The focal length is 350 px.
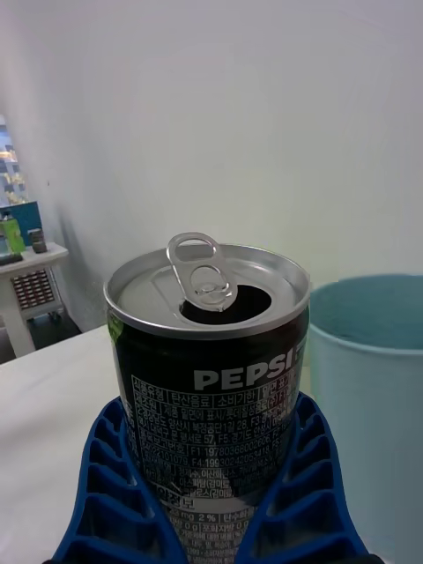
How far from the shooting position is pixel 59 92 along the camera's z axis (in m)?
1.371

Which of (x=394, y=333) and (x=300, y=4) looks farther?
(x=300, y=4)

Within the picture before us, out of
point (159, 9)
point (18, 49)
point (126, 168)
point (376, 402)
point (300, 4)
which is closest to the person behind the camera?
point (376, 402)

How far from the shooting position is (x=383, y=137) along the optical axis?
1.303 feet

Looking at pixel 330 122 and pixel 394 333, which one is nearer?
pixel 394 333

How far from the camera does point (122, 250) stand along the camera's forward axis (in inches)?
52.20

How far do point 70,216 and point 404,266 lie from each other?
1.777 meters

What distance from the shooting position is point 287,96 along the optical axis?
0.490 meters

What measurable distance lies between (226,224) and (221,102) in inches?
8.73

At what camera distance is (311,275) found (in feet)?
1.819

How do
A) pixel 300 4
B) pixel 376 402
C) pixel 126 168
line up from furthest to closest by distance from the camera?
1. pixel 126 168
2. pixel 300 4
3. pixel 376 402

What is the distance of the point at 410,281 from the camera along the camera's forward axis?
1.180ft

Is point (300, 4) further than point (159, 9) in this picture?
No

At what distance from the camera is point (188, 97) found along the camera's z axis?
0.684m

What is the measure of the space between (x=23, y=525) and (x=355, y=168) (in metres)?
0.591

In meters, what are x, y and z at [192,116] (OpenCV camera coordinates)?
(-0.031, -0.337, 0.692)

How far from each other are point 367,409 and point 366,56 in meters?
0.379

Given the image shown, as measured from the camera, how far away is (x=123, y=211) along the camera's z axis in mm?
1178

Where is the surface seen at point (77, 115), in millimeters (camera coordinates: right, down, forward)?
(-481, -629, 1272)

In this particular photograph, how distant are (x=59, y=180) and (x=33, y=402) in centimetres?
148.9

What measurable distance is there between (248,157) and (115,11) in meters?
0.583

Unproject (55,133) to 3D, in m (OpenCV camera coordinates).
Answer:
(-0.704, -0.701, 1.591)

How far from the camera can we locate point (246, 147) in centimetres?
59.1
